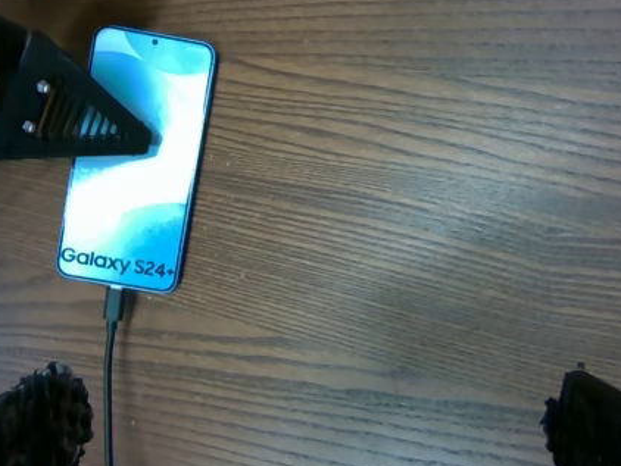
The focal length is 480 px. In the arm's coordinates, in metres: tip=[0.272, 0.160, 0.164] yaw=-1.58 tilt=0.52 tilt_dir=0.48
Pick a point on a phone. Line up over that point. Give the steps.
Phone: at (128, 206)
Where the gripper would land: (412, 290)
Error right in the picture ≈ -0.172 m
Error up in the picture ≈ 0.047 m
Picture right, in the arm's axes = (cos(yaw), sin(yaw)) = (cos(-1.58), sin(-1.58)) = (-0.009, -1.000)
Picture up, in the arm's axes = (-sin(yaw), cos(yaw)) = (1.000, -0.009)
Move = error right · picture right + error up · picture up = -0.172 · (-0.009, -1.000) + 0.047 · (1.000, -0.009) = (0.049, 0.172) m
New position = tip + move = (0.272, 0.160) + (0.049, 0.172) = (0.321, 0.332) m
Length of the move = √(0.049² + 0.172²) = 0.179 m
Lined up before moving (within 0.02 m)? 0.179 ≥ 0.02, so no
